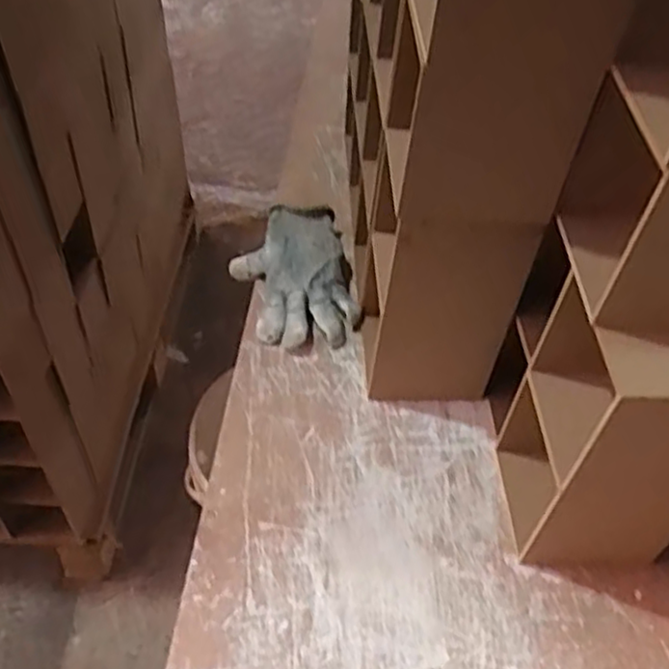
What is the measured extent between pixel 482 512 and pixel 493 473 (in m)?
0.042

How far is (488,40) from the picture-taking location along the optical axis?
0.436m

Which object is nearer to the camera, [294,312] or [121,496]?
[294,312]

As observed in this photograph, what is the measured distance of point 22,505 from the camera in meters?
1.122

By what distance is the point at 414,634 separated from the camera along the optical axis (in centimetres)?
53.2

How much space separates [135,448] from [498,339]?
3.003ft

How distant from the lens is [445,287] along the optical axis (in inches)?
23.47

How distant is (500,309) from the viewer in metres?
0.617

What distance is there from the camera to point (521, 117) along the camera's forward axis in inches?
19.35

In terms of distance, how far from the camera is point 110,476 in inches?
50.07

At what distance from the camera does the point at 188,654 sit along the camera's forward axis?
0.510m

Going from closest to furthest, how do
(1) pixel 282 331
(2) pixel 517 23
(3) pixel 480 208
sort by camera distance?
1. (2) pixel 517 23
2. (3) pixel 480 208
3. (1) pixel 282 331

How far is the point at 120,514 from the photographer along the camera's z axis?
51.45 inches

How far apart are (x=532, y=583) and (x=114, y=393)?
92.9 cm

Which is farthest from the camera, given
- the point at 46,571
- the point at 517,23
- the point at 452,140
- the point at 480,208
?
the point at 46,571

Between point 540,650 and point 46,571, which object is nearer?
point 540,650

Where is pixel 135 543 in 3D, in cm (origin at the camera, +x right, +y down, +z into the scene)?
(-36.1, 37.8, 129.4)

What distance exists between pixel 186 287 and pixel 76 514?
700mm

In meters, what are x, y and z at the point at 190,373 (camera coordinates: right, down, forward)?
(-0.331, 0.091, 1.662)

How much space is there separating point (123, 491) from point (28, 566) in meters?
0.216

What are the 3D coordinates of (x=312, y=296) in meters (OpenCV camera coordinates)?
(-0.022, -0.038, 0.739)

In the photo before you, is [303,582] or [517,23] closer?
[517,23]

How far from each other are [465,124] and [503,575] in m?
0.340
